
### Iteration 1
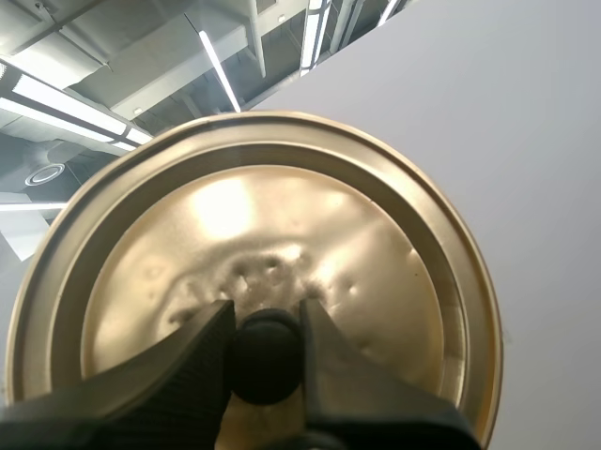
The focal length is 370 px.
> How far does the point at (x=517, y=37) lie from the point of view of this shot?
401mm

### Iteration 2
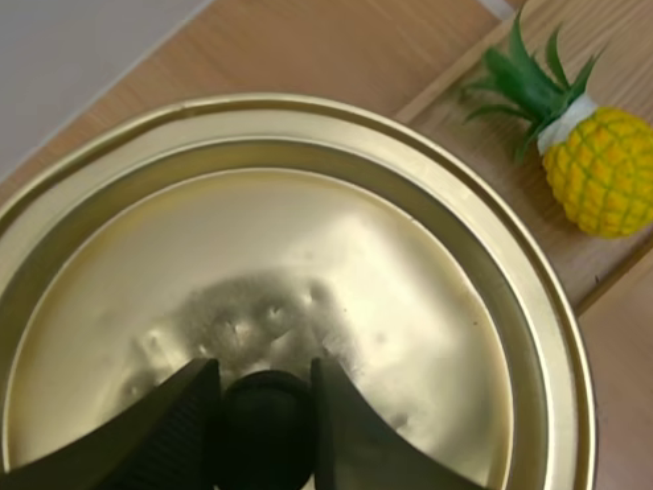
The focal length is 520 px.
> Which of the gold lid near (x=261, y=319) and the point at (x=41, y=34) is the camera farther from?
the point at (x=41, y=34)
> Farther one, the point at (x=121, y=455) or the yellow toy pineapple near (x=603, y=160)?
the yellow toy pineapple near (x=603, y=160)

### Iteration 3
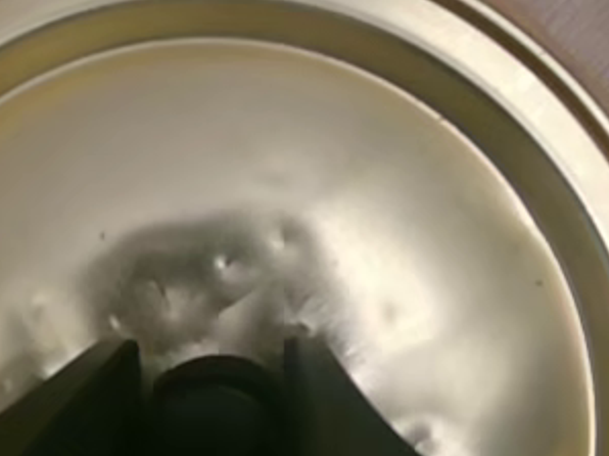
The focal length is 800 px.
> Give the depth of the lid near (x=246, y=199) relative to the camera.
143mm
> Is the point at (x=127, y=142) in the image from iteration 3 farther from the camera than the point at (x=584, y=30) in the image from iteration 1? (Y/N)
N
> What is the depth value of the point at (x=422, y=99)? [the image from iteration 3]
141mm
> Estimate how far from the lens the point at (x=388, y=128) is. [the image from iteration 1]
394mm
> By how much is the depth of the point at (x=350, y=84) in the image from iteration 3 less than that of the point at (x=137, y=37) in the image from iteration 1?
2445mm
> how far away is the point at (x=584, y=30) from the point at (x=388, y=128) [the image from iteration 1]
249mm
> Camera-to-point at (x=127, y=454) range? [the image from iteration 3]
122mm
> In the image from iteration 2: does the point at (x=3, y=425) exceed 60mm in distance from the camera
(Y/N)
Y
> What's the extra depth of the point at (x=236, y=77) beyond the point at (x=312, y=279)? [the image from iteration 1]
3481mm
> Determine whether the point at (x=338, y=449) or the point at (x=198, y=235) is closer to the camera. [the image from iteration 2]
the point at (x=338, y=449)
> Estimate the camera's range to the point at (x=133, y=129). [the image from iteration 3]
140mm
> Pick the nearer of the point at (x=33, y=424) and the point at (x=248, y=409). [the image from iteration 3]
the point at (x=33, y=424)
